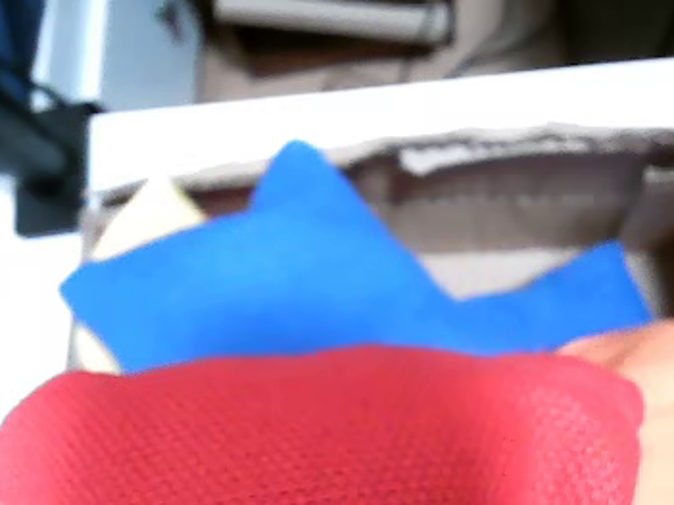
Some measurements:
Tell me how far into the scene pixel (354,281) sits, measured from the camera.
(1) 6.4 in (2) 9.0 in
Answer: (1)
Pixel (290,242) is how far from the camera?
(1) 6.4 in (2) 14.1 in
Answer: (1)
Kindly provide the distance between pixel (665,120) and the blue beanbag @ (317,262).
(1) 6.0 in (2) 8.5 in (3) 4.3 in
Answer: (1)
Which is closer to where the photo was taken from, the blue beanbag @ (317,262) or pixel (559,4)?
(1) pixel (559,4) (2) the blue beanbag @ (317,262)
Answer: (2)
